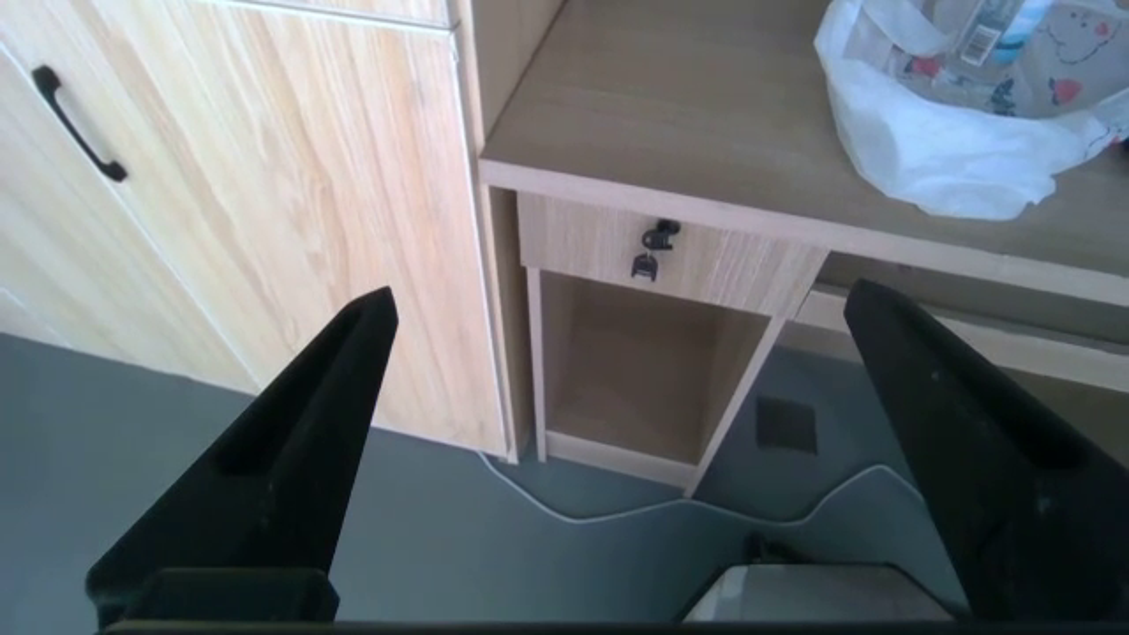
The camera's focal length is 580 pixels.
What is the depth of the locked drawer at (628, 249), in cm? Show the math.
Physical size ≈ 29.2 cm
Edges: (521, 229), (811, 284)
Size in the image = √((811 − 521)² + (284 − 229)²) = 295 px
Distance = focal length × physical size ÷ size in the image = 580 × 29.2 ÷ 295 = 57.4 cm
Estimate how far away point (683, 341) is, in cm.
111.1
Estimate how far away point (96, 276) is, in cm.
84.1
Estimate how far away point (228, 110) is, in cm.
53.7
